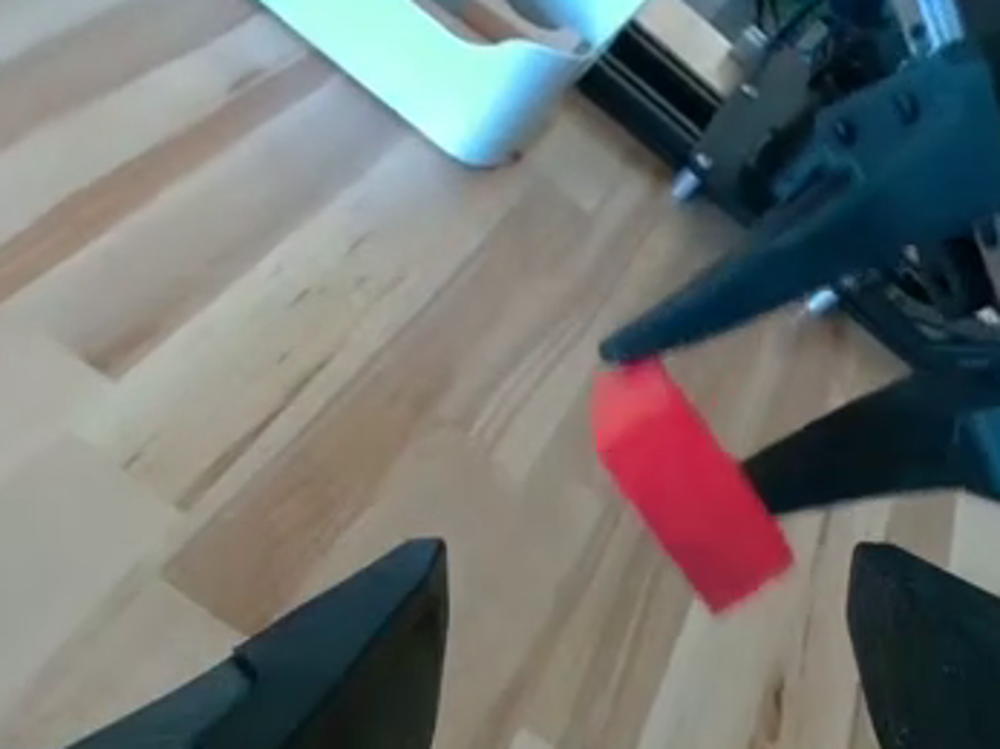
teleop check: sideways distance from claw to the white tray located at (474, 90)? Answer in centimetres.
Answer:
Close to 6.0 centimetres to the left.
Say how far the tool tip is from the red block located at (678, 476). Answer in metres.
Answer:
Distance is 0.039 metres.
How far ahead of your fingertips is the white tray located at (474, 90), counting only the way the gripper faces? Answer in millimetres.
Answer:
Around 355 millimetres to go.
